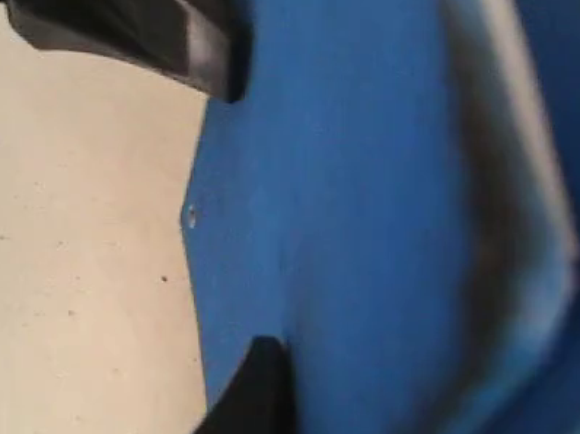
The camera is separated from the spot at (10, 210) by 36.8 centimetres.
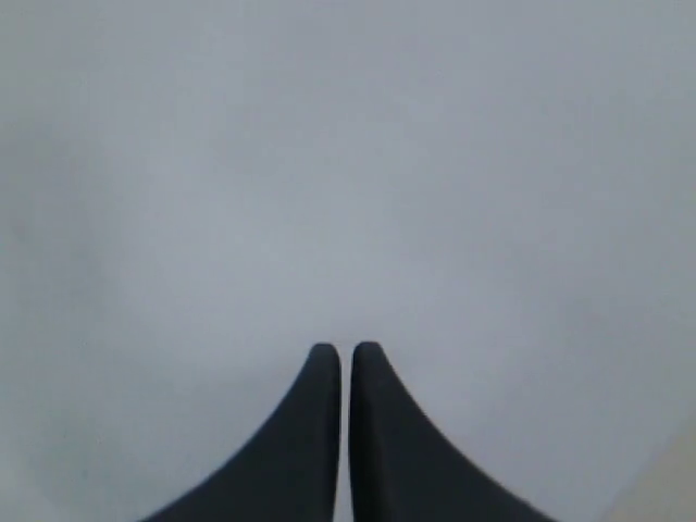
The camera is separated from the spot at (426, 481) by 6.7 centimetres.
